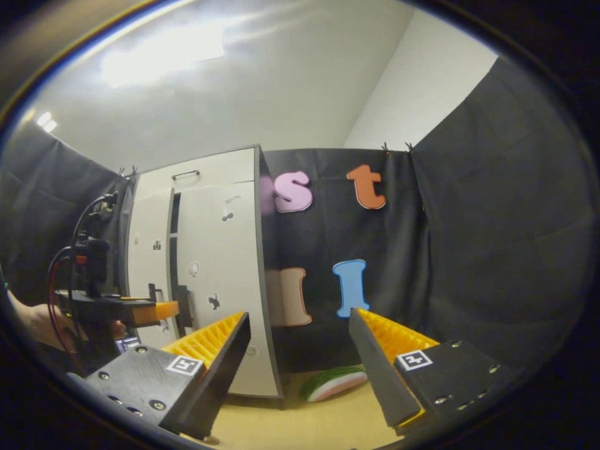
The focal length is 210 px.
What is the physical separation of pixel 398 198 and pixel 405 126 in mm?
689

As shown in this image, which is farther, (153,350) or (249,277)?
(249,277)

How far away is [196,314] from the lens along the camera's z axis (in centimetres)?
47.5

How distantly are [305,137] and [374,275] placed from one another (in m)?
2.110

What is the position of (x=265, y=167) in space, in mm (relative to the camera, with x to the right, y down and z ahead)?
(-134, -253, 742)

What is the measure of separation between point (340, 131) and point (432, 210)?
6.009ft

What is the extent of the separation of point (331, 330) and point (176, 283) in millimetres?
700

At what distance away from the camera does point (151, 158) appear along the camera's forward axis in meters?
2.039

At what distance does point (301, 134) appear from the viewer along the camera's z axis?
2248 mm

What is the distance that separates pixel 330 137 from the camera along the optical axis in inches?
92.68

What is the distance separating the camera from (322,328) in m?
0.806

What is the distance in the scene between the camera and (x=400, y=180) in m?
1.016

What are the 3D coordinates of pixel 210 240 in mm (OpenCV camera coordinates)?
(-263, 50, 546)

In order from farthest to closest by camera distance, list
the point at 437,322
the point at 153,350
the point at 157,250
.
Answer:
the point at 437,322, the point at 157,250, the point at 153,350

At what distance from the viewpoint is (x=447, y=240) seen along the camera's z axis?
0.776 m

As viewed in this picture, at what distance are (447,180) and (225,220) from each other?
3.325 feet

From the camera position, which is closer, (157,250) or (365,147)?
(157,250)

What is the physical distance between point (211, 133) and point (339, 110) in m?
1.477

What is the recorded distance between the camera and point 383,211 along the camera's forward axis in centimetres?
96.6

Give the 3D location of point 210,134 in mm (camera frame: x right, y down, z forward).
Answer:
(-1038, -1216, 1973)

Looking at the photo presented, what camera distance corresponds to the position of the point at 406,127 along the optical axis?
111.7 centimetres

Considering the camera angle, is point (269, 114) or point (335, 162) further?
point (269, 114)

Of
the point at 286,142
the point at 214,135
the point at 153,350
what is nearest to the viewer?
the point at 153,350
